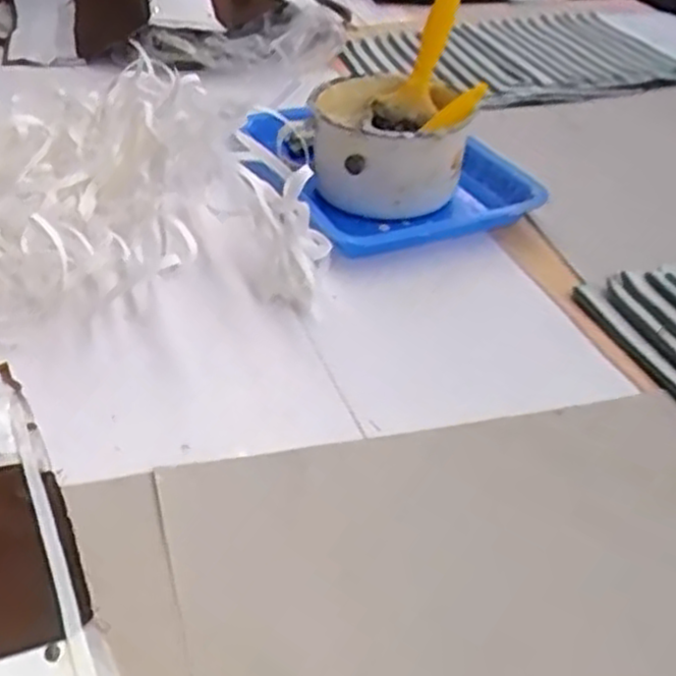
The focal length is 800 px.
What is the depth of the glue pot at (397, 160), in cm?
73.4
